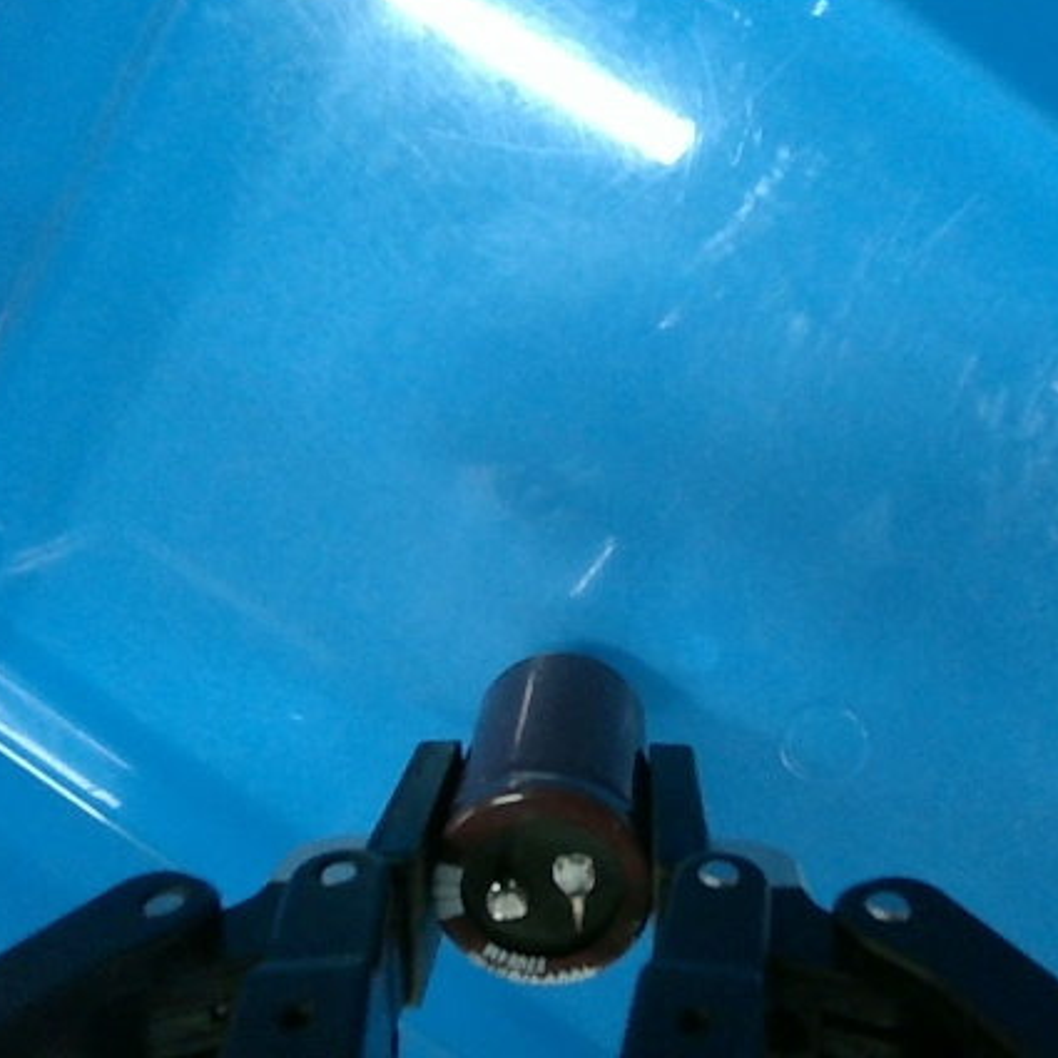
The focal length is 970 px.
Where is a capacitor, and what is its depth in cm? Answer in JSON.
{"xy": [548, 805], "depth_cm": 12.7}
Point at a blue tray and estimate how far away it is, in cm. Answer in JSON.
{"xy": [108, 312], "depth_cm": 17.9}
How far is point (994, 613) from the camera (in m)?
0.17
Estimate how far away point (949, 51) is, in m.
0.15
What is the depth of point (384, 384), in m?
0.18
